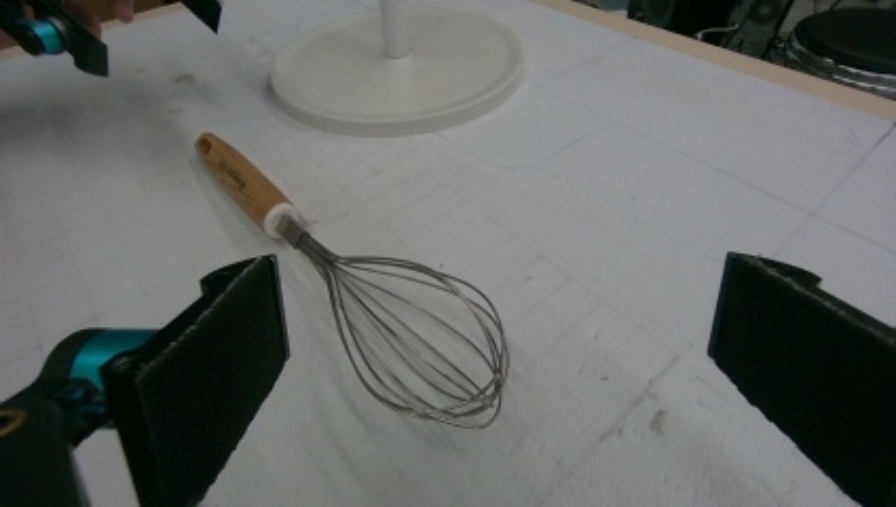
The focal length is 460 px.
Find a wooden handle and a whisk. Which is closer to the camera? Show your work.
Wooden handle: pixel (256, 195), depth ≈ 24.4 cm
Whisk: pixel (419, 322), depth ≈ 21.2 cm
Comparison: 21.2 < 24.4
Answer: whisk
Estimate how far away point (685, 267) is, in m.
0.23
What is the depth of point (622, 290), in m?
0.22
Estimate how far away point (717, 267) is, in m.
0.23
